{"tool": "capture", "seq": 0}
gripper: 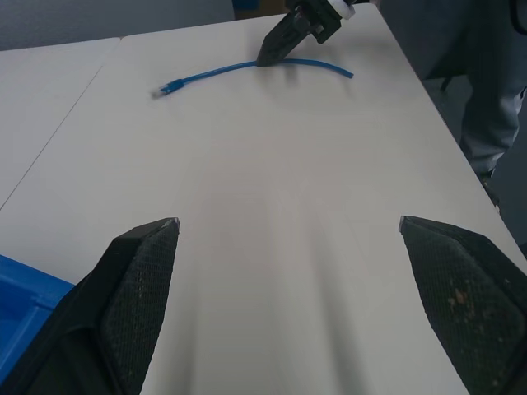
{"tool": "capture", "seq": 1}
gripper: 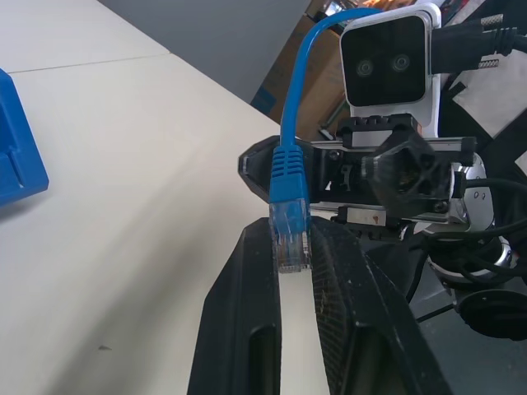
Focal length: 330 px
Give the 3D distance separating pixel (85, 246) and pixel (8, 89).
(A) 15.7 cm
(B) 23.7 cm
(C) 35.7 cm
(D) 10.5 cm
D

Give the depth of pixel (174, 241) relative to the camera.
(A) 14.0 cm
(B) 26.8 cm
B

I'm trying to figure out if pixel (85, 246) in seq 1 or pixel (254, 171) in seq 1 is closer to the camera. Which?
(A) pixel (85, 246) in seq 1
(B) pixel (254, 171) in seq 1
B

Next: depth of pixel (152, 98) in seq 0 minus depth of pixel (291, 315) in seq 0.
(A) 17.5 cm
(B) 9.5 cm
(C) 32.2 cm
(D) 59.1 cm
A

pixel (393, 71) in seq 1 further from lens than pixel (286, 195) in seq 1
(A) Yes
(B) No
A

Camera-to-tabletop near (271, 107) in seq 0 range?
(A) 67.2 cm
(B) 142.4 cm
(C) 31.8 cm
C

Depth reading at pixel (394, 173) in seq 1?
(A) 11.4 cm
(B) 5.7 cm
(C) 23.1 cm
A

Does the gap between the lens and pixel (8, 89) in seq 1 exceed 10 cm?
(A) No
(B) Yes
B

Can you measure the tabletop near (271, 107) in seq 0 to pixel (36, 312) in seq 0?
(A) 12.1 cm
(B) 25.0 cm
B

